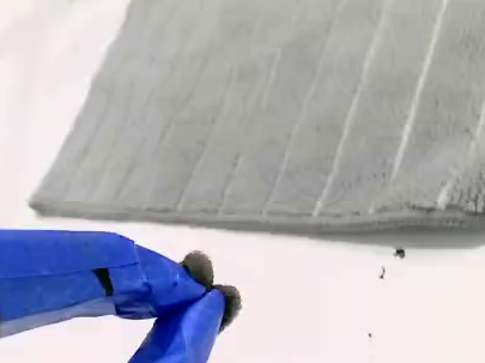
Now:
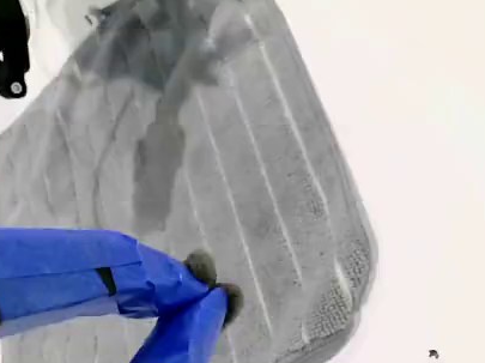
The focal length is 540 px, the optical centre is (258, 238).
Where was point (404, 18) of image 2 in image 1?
out of view
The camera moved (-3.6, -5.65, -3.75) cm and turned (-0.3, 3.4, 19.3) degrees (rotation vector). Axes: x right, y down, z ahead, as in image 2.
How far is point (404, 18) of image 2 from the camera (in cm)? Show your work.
Same point in image 1: out of view, so can't triangulate
Estimated depth: about 23.6 cm
